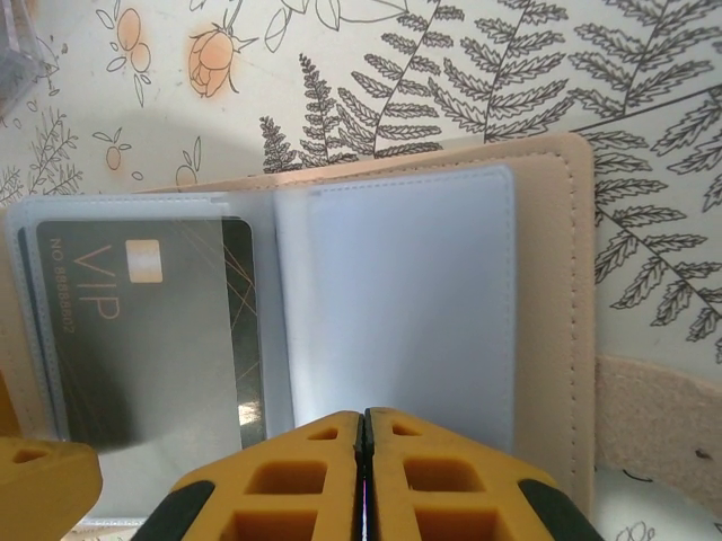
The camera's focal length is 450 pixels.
What depth does the camera see the dark card seen at (x=147, y=327) at? Answer: Around 11.5 cm.
What depth does the camera see pixel (x=192, y=242) at? Answer: Around 11.0 cm.
What depth does the camera see pixel (x=580, y=132) at? Answer: Around 8.0 cm.
What depth does the camera see the card holder seen at (x=429, y=304) at? Answer: Around 9.5 cm.
What depth does the camera see pixel (x=177, y=100) at? Answer: Around 13.4 cm.
What depth does the camera see pixel (x=405, y=242) at? Answer: Around 9.5 cm.
Is the camera more than 23 cm away from pixel (x=129, y=414)? (yes/no) Answer: No.
